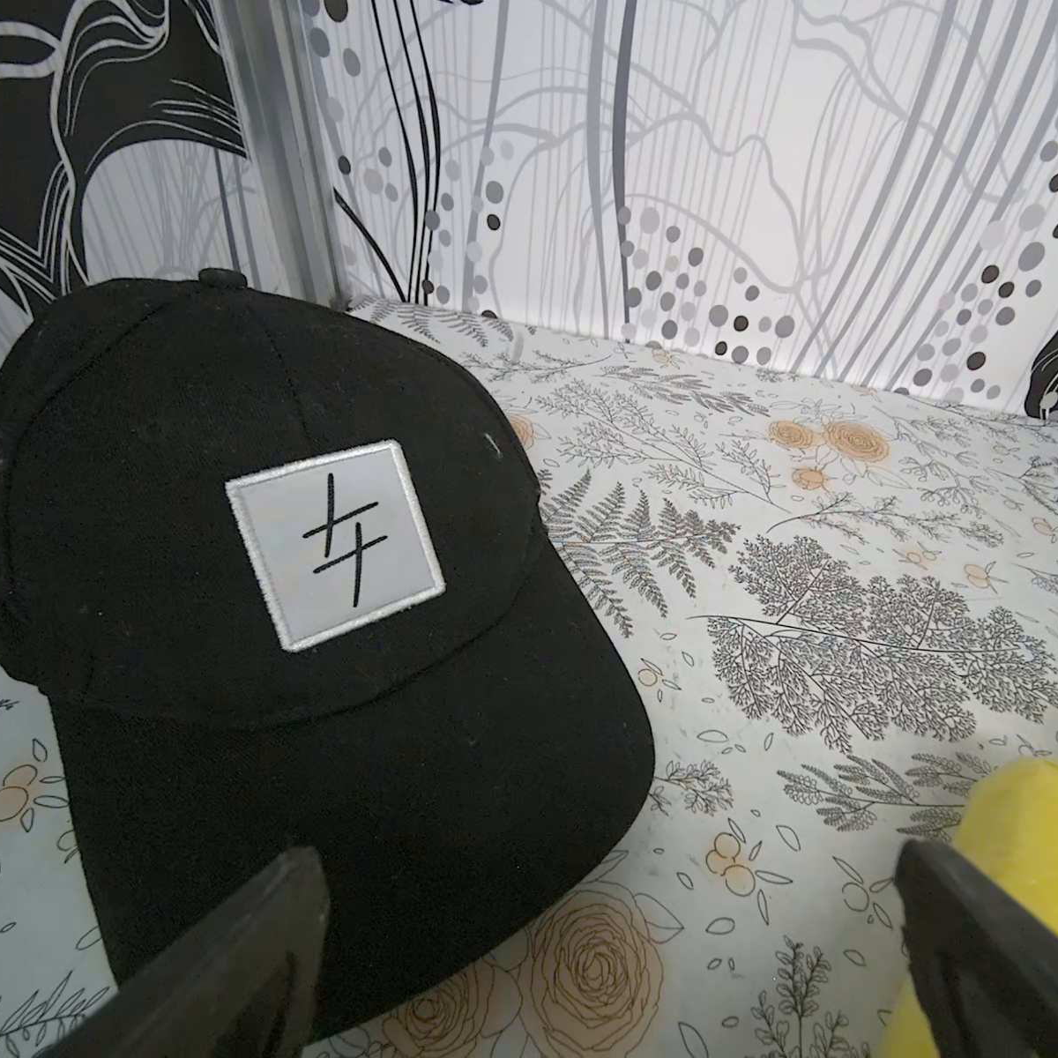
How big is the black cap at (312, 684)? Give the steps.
Real span: about 21.5 cm
Endpoints: (141, 280), (438, 980)
Span in the image = sqrt((438 - 141)^2 + (980 - 280)^2) = 760 px
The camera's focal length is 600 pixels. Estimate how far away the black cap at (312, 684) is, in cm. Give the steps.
Distance = focal length * real span / span in the image = 600 * 21.5 / 760 = 17.0 cm
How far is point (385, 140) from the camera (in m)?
0.393
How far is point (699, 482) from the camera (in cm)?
32.2
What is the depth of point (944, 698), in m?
0.243
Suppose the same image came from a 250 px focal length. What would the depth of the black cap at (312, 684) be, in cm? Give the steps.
Distance = focal length * real span / span in the image = 250 * 21.5 / 760 = 7.1 cm
